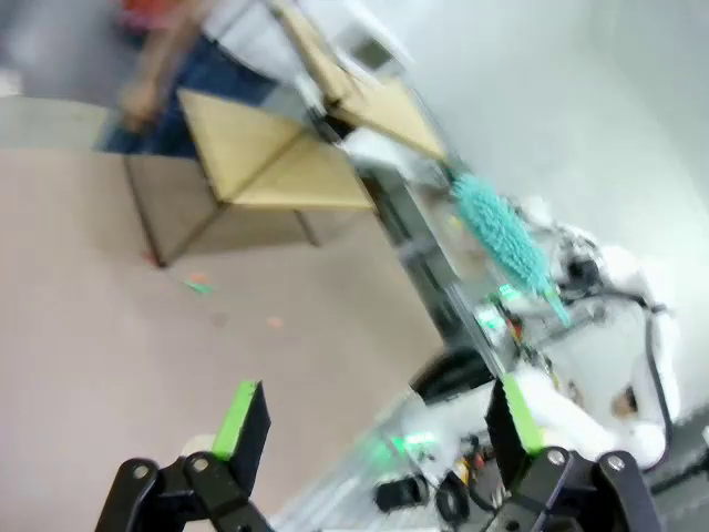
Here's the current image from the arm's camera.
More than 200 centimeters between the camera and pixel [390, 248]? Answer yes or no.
no

